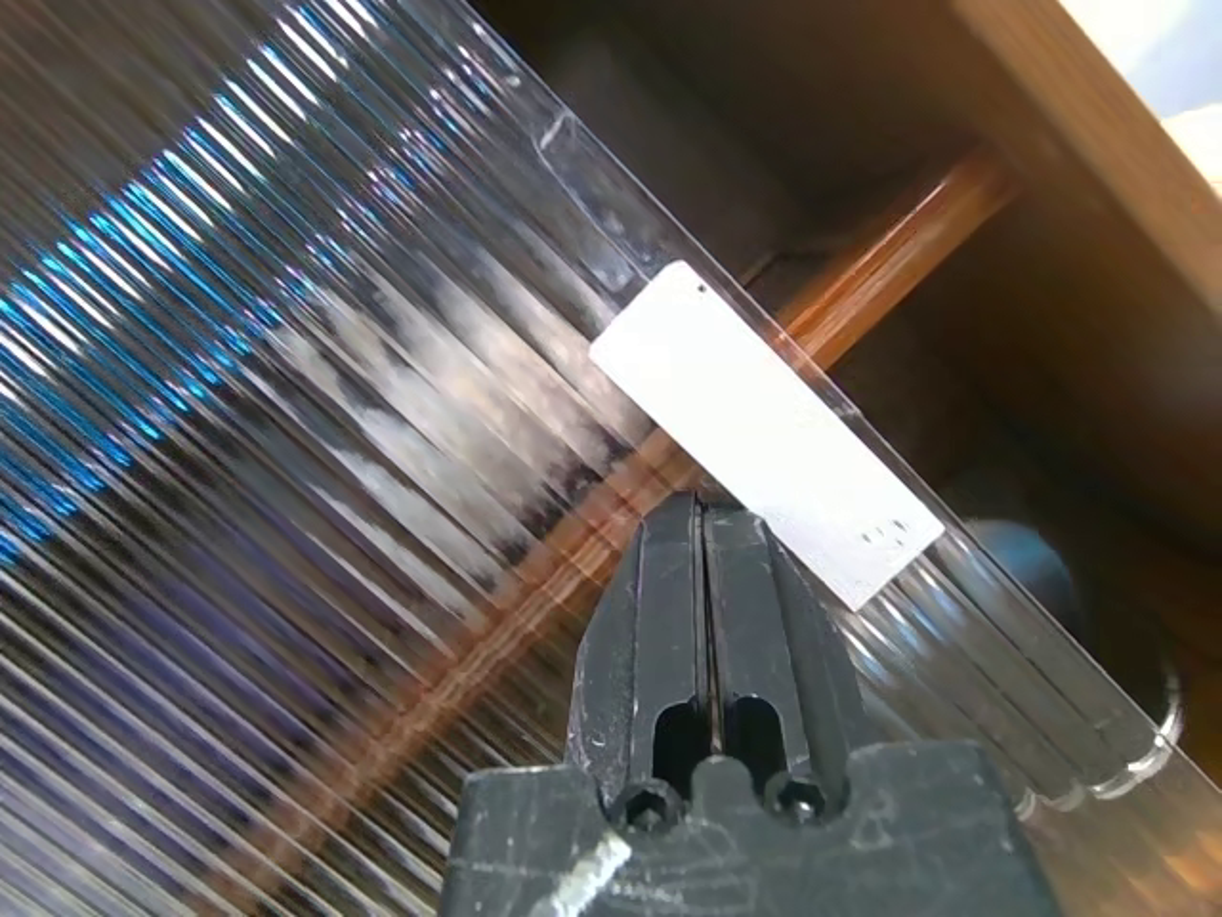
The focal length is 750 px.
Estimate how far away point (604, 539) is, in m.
0.13
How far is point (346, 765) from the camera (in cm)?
13.5
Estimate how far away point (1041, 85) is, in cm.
11.5
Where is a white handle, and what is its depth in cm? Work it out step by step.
Pixel: (762, 430)
Edge pixels: (720, 485), (812, 391)
Size in pixels = √((812 − 720)² + (485 − 391)²) = 132 px
Actual size ≈ 1.8 cm
Depth = focal length × actual size ÷ size in pixels = 750 × 1.8 ÷ 132 = 10.2 cm
